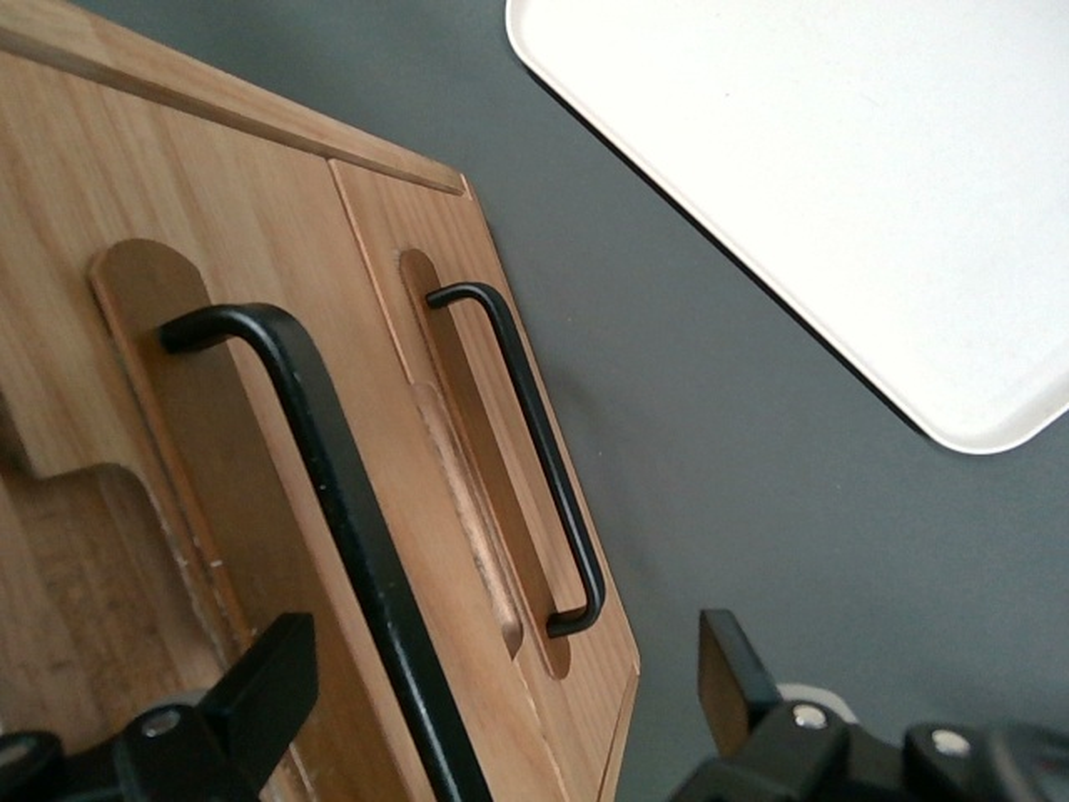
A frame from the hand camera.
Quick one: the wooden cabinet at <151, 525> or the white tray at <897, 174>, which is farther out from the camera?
the white tray
